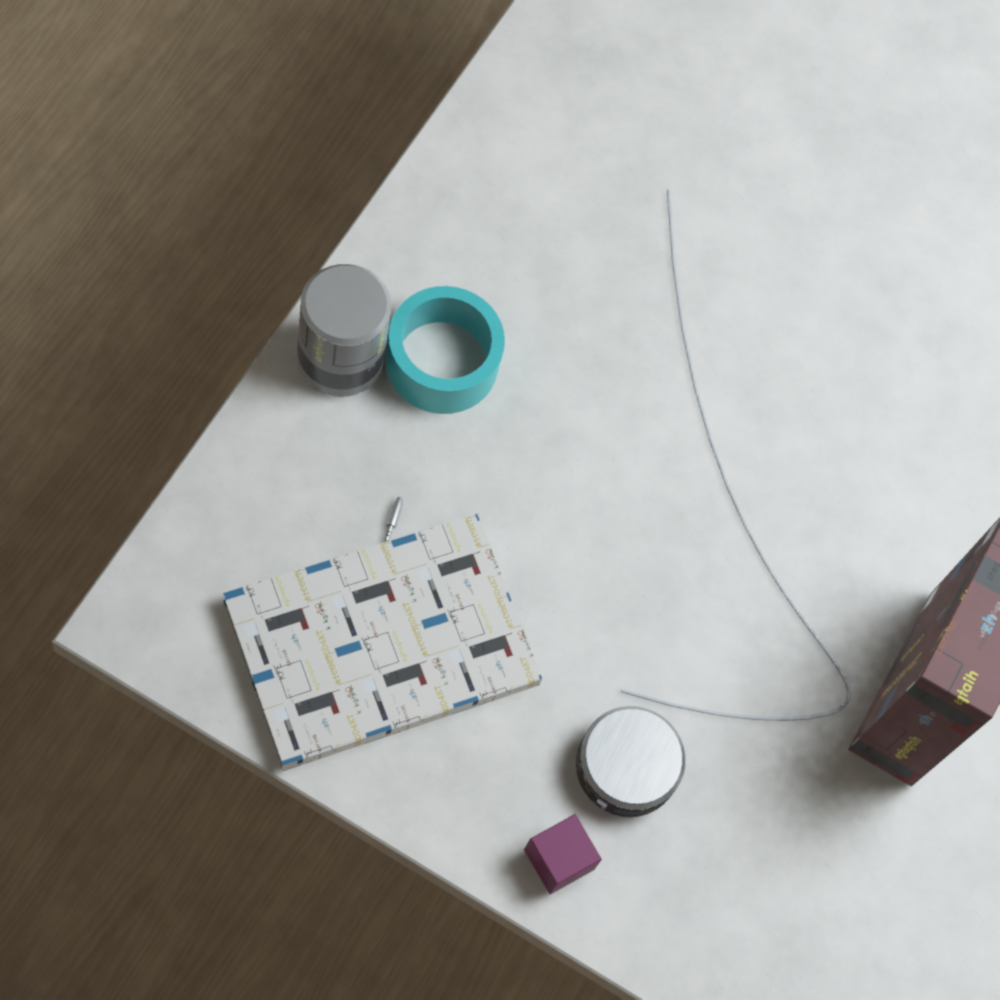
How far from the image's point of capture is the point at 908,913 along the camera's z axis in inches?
69.12

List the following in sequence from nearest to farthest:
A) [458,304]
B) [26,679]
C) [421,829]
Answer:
[421,829]
[458,304]
[26,679]

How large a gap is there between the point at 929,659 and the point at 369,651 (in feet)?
1.467

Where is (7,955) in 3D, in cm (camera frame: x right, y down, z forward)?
(-53.4, 49.4, 237.0)

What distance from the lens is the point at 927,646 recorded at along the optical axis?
1675 millimetres

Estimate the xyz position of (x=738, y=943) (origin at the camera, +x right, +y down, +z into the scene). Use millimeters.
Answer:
(189, 351, 1731)

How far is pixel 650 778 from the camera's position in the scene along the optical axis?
5.694ft

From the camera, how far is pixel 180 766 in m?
2.469

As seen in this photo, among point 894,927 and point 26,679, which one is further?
point 26,679

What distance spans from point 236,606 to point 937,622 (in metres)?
0.556

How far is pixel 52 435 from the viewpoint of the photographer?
2.597 metres

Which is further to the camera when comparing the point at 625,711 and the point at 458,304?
the point at 458,304

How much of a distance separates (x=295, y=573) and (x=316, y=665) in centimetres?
8.0

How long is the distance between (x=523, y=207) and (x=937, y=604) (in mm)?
515

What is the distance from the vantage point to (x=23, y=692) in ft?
8.133

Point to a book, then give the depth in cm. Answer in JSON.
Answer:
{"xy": [380, 641], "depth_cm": 176.8}

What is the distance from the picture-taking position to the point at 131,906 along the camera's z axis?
2405 millimetres

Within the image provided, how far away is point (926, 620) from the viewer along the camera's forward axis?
1.776 meters
